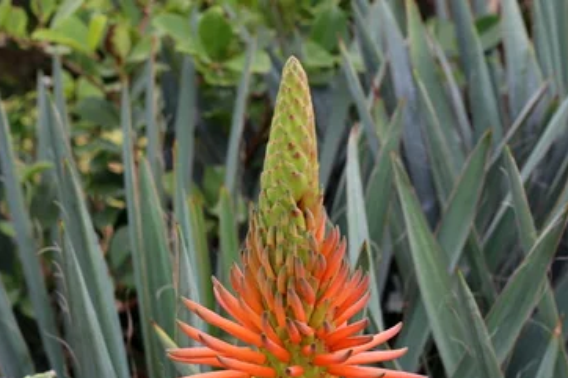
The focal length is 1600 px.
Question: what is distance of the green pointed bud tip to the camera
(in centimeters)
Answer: 55.4

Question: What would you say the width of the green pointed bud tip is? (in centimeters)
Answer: 1.7

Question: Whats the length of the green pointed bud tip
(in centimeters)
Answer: 5.5

